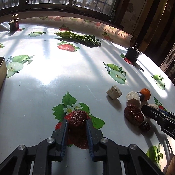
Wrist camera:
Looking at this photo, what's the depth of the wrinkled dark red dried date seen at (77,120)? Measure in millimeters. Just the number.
116

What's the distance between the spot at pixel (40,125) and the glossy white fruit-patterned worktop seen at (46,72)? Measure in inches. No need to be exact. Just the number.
4

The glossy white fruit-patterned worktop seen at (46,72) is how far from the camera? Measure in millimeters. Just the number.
179

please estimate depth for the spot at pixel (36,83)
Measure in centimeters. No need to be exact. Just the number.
15

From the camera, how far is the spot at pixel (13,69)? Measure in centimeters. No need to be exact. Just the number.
16

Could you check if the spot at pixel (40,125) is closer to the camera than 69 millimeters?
No

